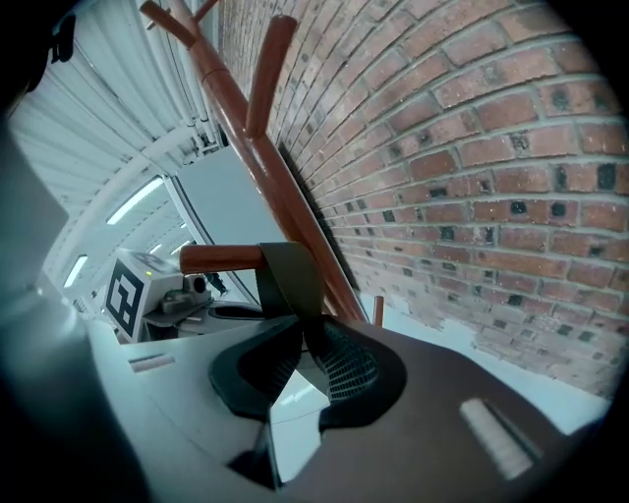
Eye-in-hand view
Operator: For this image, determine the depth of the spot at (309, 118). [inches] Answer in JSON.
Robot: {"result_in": 17.3}
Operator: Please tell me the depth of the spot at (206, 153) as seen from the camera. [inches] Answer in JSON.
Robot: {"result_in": 70.4}
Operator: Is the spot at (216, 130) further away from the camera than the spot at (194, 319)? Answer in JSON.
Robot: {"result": true}
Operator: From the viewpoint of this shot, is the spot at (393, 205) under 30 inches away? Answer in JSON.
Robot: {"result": true}
